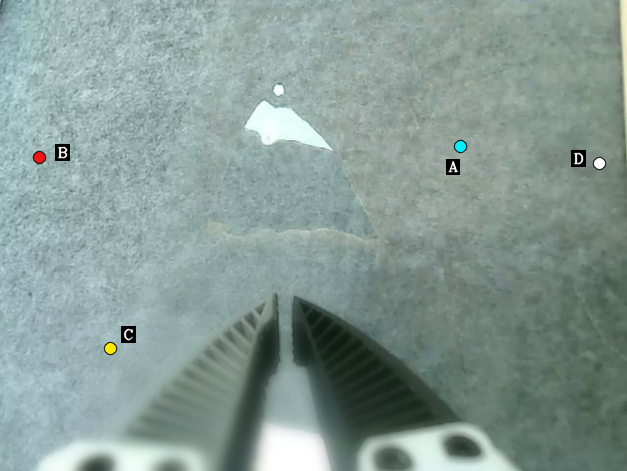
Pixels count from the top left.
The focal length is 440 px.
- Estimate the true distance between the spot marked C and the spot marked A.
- roughly 166 mm
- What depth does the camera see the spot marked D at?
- roughly 154 mm
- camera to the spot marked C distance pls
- roughly 190 mm
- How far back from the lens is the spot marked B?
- roughly 228 mm
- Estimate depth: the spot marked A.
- roughly 169 mm
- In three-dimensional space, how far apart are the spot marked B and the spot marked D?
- roughly 251 mm
